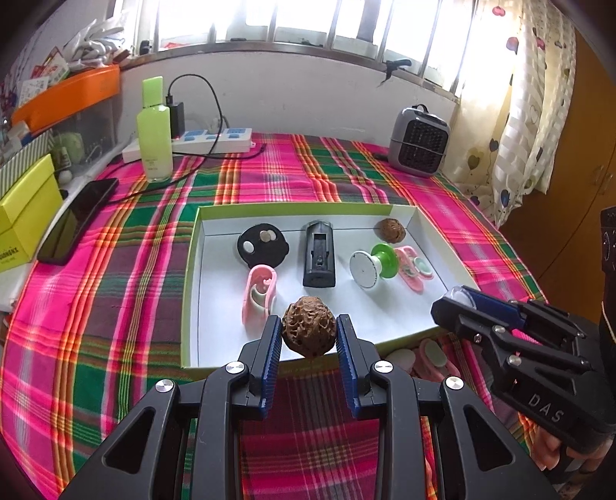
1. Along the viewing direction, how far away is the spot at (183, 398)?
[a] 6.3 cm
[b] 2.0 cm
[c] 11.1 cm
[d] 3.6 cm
a
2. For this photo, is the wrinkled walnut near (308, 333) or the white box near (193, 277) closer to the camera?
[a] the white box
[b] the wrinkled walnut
b
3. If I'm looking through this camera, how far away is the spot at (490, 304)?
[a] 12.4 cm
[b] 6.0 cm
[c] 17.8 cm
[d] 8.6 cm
a
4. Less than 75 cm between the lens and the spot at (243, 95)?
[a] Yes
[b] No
a
